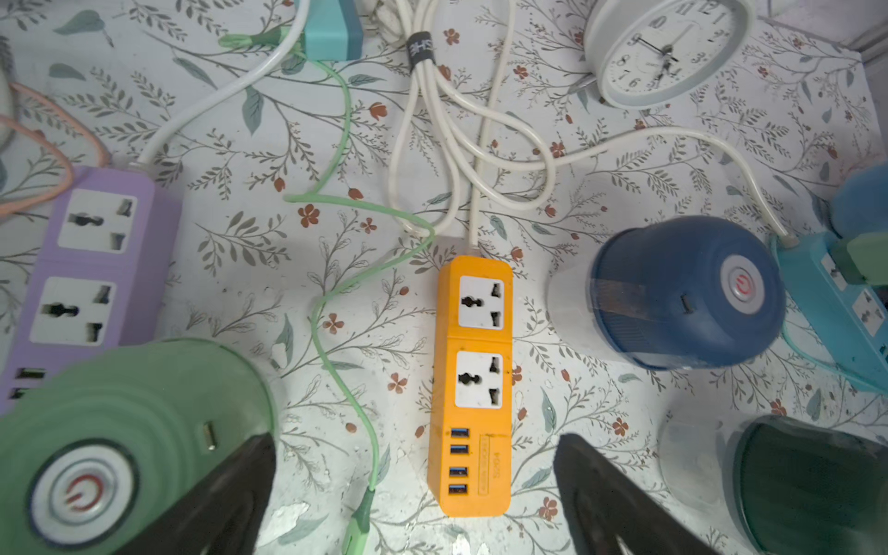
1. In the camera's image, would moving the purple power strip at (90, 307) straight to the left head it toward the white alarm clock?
no
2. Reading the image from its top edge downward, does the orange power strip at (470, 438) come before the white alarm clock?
no
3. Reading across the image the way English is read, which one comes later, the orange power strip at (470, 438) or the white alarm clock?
the white alarm clock
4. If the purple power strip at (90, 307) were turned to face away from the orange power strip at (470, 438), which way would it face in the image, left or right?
left
